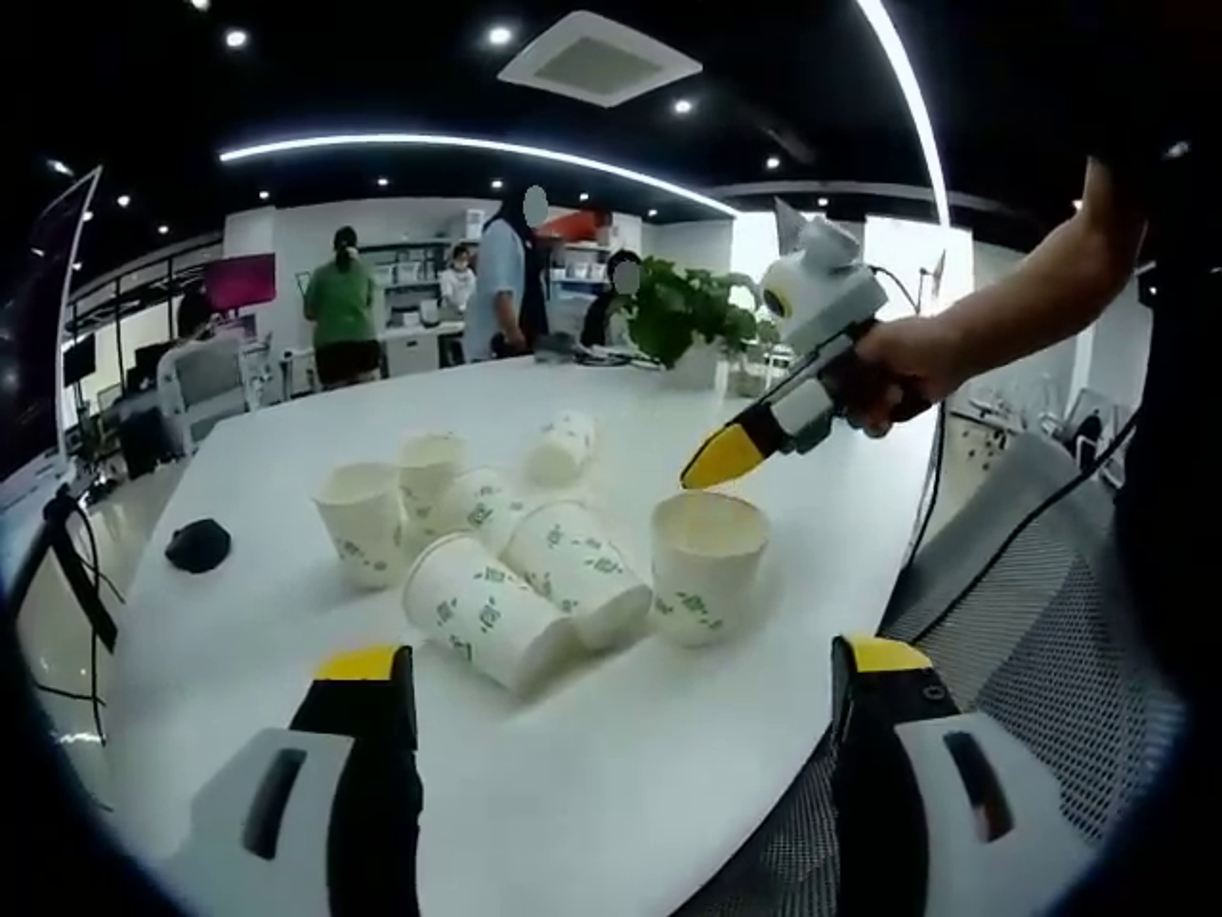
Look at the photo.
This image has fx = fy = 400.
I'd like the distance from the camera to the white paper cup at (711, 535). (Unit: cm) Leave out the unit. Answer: 23.6
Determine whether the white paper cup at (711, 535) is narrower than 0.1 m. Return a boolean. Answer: true
